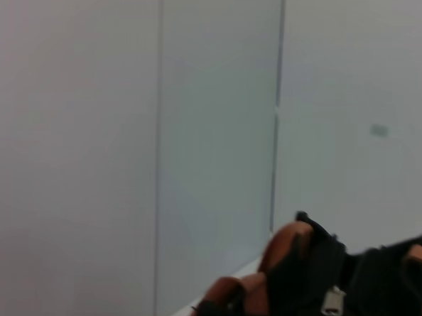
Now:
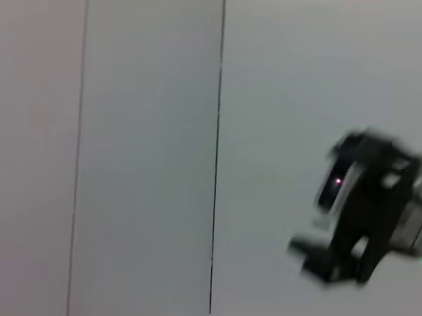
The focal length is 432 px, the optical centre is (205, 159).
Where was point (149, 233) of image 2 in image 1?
[215, 146]
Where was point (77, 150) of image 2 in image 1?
[153, 69]
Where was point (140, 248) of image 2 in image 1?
[208, 157]
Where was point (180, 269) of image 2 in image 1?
[242, 180]
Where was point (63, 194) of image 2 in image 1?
[145, 106]
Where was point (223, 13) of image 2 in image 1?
out of view
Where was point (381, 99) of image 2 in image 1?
out of view
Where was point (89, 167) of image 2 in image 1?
[164, 84]
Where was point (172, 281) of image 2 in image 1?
[236, 189]
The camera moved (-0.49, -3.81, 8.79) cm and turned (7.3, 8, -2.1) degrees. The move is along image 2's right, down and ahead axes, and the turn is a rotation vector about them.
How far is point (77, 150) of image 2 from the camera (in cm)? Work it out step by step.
Same point in image 1: (153, 69)
Lens distortion: small
Without the rotation = (153, 69) rotated by (-7.3, -8, 2.1) degrees = (94, 121)
Parallax in y = 121 - 150 = -29 px
Pixels from centre = 121 - 159 = -38 px
Depth = (focal length * move down - pixels from centre * move ahead) / parallax = (432 * (-3.81) - (-38) * 8.79) / (-29) = (-1645.92 - (-334.02)) / (-29) = -1311.9 / (-29) = 45.2 cm
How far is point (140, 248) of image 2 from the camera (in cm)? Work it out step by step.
Same point in image 1: (208, 157)
Lens distortion: small
Without the rotation = (208, 157) rotated by (-7.3, -8, 2.1) degrees = (146, 212)
Parallax in y = 212 - 248 = -36 px
Pixels from centre = 212 - 159 = 53 px
Depth = (focal length * move down - pixels from centre * move ahead) / parallax = (432 * (-3.81) - 53 * 8.79) / (-36) = (-1645.92 - 465.87) / (-36) = -2111.79 / (-36) = 58.7 cm
